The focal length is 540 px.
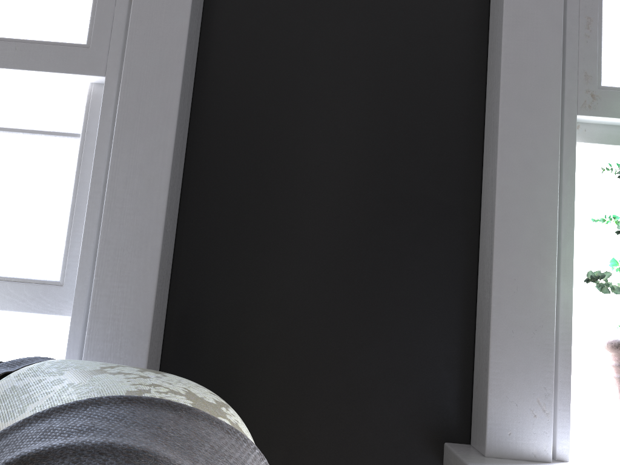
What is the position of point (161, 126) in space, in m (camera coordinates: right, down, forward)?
(-0.43, -0.34, 1.56)

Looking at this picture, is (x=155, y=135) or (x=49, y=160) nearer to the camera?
(x=155, y=135)

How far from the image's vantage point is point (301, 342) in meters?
1.61

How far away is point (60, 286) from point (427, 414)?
1143mm

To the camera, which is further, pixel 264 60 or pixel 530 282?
pixel 264 60

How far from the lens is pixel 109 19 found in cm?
163

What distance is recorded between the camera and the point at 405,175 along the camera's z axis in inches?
66.2

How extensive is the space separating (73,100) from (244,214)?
65cm

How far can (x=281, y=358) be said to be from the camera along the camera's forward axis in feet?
5.27

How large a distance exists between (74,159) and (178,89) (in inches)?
15.9

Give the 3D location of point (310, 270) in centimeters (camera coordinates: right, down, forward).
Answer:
(0, 8, 164)

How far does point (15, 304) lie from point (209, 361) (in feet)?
1.94

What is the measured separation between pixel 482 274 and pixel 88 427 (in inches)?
50.2

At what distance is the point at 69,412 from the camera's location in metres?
0.61

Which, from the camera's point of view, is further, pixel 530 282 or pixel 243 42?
pixel 243 42

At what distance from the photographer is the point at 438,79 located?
1.72 meters

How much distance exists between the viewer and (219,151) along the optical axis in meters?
1.69

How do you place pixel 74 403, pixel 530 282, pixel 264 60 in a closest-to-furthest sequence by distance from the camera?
pixel 74 403, pixel 530 282, pixel 264 60

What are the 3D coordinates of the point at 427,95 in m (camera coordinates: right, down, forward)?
(0.38, -0.47, 1.71)

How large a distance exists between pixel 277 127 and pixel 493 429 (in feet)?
3.56

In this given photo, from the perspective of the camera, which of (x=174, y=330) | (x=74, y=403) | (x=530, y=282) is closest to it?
(x=74, y=403)

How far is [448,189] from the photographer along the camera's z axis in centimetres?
167

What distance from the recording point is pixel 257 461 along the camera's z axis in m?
0.62
